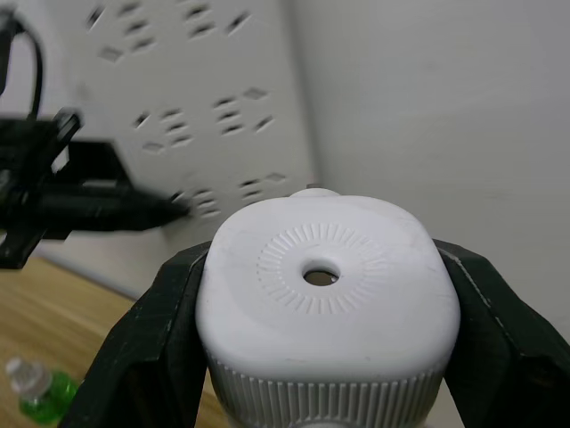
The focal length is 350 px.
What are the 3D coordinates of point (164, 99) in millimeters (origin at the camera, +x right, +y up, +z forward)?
(-55, 51, 155)

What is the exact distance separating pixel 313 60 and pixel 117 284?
0.41 metres

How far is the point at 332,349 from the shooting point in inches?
2.42

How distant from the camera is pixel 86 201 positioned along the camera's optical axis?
0.17 metres

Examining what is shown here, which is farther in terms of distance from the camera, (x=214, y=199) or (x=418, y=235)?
(x=214, y=199)

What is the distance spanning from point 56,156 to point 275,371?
0.18m

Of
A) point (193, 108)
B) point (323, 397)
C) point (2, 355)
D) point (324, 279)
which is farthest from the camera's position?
point (2, 355)

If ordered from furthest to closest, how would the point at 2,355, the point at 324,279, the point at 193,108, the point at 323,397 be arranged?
the point at 2,355 > the point at 193,108 > the point at 324,279 > the point at 323,397

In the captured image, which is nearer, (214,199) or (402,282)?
(402,282)

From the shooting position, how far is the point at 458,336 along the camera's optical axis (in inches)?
2.82

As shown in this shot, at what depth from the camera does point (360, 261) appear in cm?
7.9

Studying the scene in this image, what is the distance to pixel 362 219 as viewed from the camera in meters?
0.09

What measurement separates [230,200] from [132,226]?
5.1cm

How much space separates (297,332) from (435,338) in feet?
0.08

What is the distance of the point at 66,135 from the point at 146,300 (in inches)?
6.27

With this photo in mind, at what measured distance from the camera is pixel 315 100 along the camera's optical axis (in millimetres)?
174

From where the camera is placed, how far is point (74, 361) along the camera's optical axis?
0.40 m

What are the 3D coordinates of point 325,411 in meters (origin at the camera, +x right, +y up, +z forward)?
(0.007, -0.036, 0.062)

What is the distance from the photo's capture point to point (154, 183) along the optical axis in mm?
176

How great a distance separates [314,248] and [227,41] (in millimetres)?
104

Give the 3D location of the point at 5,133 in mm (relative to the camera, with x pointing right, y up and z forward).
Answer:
(-138, 39, 168)

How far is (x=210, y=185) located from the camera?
181mm

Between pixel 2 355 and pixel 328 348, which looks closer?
pixel 328 348
